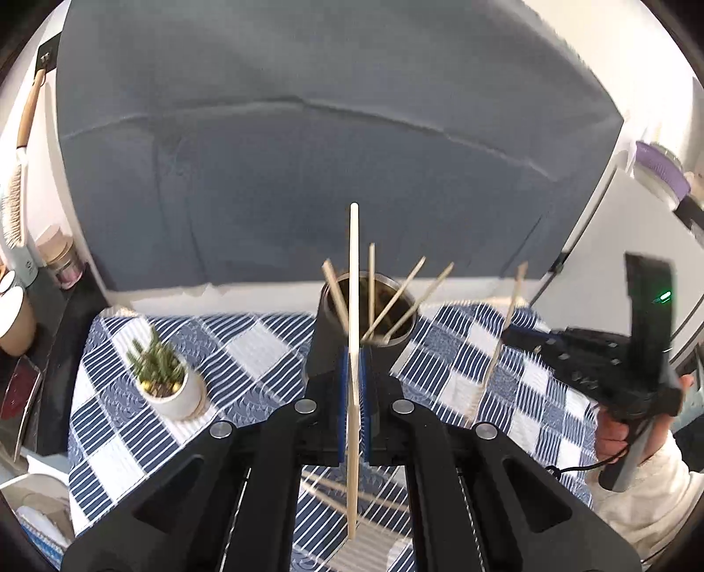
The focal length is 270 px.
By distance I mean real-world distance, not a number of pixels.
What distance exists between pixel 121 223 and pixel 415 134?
459 millimetres

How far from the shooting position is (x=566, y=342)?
7.45 inches

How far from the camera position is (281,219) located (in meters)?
0.386

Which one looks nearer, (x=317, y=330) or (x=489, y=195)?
(x=317, y=330)

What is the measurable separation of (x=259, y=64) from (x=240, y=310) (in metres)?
0.417

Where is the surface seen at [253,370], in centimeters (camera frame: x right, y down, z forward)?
(-13.9, 11.8, 35.6)

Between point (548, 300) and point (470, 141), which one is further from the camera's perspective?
point (548, 300)

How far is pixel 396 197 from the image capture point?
0.407 meters

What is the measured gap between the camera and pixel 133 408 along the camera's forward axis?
254 millimetres

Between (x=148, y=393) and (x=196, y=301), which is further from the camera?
(x=196, y=301)

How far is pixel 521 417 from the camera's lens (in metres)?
0.379

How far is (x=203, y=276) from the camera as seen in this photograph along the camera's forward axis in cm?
41.8

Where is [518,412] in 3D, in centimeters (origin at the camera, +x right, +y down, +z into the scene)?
(30.6, 22.7, 38.6)

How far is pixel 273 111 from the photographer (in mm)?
267

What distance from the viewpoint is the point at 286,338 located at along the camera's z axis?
0.408 metres

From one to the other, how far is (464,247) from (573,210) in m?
0.392

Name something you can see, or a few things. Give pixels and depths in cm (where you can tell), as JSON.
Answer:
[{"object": "black cup", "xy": [321, 343], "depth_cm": 28.2}, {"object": "white pot", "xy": [165, 387], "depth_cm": 23.7}, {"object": "pale wooden chopstick", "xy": [353, 282]}]

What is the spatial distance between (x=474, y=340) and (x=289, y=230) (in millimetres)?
394
